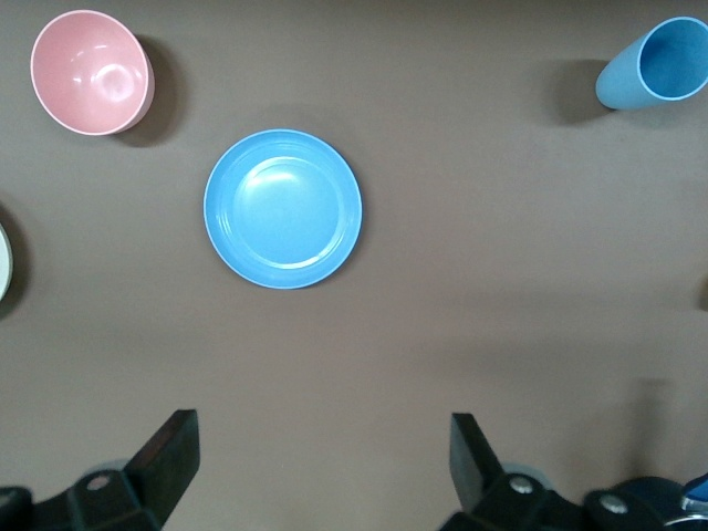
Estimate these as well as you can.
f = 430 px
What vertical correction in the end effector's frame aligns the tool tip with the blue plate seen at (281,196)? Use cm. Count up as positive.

10.5

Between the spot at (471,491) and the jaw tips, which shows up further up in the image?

the jaw tips

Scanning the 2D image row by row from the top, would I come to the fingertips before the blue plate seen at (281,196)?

no

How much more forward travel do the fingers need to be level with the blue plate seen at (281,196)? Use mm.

402

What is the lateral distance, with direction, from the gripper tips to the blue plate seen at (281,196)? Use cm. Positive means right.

-8.2

